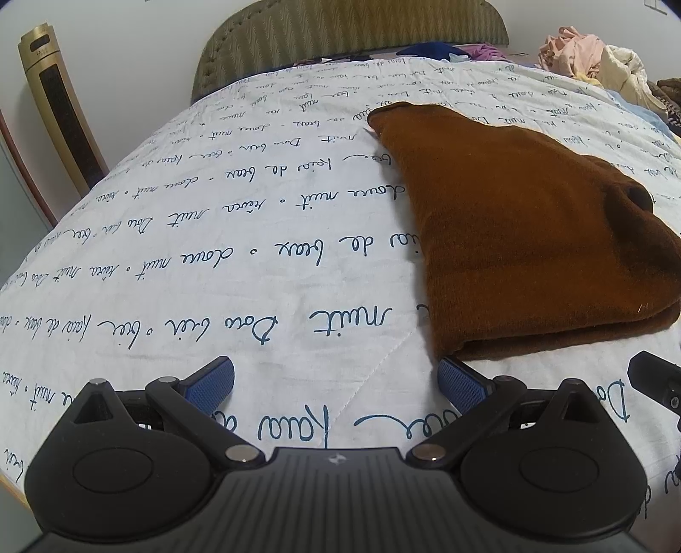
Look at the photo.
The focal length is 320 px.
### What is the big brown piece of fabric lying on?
It is lying on a white sheet printed with dark blue handwriting.

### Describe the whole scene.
A black two-fingered gripper is held over a bed covered with a white sheet printed with cursive words. A folded brown piece of fabric lies on the bed, with more clothes piled towards the back right. A padded headboard stands at the far end, and a tall gold and black appliance stands on the left.

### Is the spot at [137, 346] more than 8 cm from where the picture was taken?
yes

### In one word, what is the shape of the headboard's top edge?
Curved

